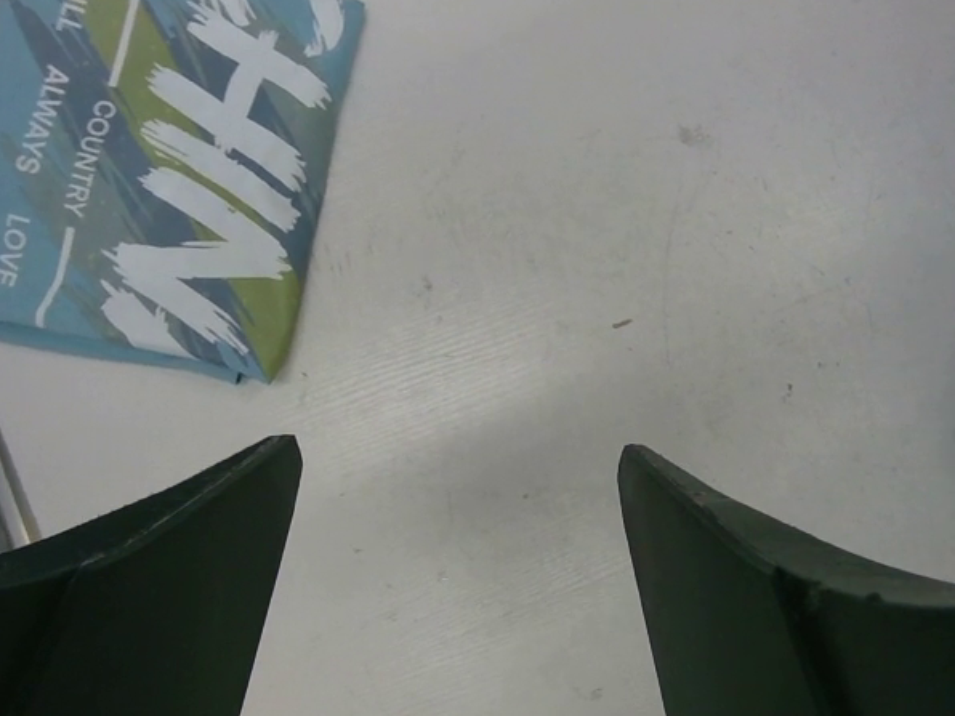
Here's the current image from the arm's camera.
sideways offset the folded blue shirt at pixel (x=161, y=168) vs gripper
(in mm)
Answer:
left by 193 millimeters
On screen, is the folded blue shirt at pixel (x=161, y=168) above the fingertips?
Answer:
yes
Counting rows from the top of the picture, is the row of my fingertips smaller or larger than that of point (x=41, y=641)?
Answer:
smaller
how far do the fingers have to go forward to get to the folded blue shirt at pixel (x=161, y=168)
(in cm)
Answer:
~26.0 centimeters
